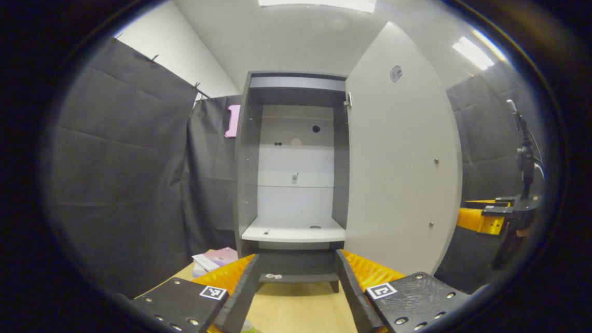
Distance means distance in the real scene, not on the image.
> Please compute the straight-line distance between the point at (345, 172) and the point at (274, 103).
around 52.7 cm
> Please tell me the depth of the point at (308, 272) as seen from the camera.
around 54.0 cm
> Would you say the point at (345, 172) lies more than 90 cm from where the camera is?
nope
